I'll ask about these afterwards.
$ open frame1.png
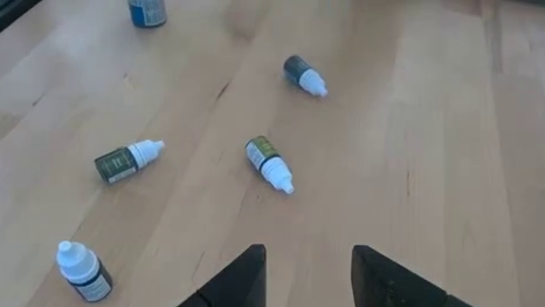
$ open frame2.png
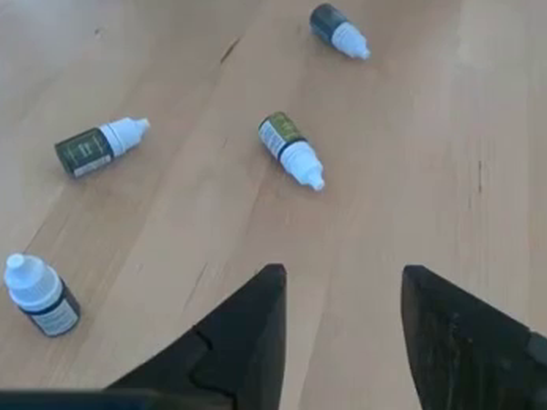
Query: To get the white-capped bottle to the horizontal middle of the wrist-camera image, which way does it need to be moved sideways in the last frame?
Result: right
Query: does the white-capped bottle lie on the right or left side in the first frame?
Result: left
